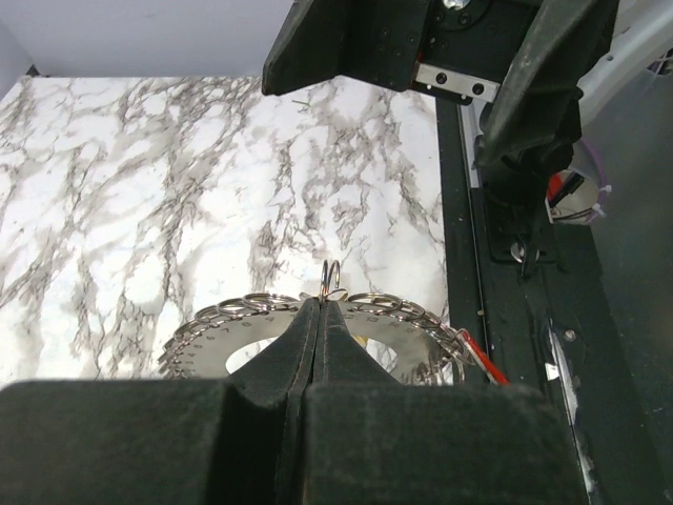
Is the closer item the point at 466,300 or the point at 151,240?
the point at 466,300

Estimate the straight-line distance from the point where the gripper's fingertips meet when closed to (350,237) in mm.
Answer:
333

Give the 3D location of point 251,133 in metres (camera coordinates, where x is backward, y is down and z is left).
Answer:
(-0.591, -0.179, 0.126)

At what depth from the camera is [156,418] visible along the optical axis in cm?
3.2

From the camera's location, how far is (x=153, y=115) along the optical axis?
628 millimetres

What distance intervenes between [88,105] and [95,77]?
0.080 meters

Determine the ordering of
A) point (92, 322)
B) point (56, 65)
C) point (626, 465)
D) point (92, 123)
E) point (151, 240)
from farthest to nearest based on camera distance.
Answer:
1. point (56, 65)
2. point (92, 123)
3. point (151, 240)
4. point (92, 322)
5. point (626, 465)

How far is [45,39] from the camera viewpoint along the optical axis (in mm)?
701

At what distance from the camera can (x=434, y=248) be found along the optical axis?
46.4 centimetres

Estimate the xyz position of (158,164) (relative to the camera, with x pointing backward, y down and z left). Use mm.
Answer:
(-566, -128, 250)

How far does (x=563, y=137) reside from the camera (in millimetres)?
377

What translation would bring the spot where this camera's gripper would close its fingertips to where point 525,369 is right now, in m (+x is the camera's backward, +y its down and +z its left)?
(-0.235, 0.087, -0.181)

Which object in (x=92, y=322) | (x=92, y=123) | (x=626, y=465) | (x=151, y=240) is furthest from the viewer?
(x=92, y=123)

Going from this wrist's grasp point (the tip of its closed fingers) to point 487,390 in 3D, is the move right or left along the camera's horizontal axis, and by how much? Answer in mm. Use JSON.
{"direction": "right", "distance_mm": 18}

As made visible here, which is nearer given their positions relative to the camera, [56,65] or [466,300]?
[466,300]

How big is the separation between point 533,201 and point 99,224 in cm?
52.3

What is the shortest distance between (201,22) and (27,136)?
0.318m

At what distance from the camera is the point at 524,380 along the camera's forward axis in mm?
380

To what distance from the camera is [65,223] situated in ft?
1.689

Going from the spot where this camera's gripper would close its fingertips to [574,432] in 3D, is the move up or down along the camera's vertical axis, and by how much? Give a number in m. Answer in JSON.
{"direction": "down", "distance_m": 0.132}

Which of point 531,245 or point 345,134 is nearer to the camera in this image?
point 531,245

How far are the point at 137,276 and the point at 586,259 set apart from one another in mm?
498

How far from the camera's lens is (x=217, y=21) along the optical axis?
2.122 feet

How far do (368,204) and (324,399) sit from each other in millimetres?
479

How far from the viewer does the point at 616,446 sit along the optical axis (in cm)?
34.2

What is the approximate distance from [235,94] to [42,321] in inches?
16.34

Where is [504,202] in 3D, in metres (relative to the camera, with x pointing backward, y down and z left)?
(-0.471, -0.063, -0.189)
